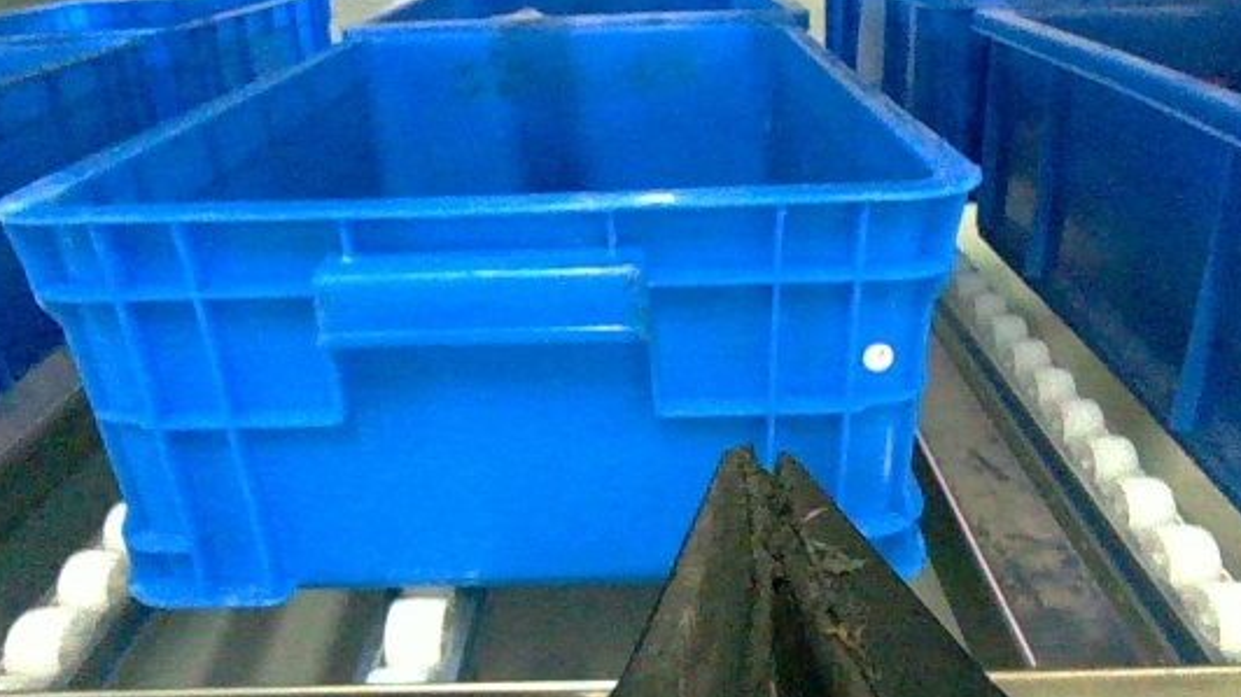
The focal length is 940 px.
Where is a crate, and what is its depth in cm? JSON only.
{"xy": [486, 381], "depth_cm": 31.3}
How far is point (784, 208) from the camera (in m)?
0.285
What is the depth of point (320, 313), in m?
0.289
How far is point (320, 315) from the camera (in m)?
0.289
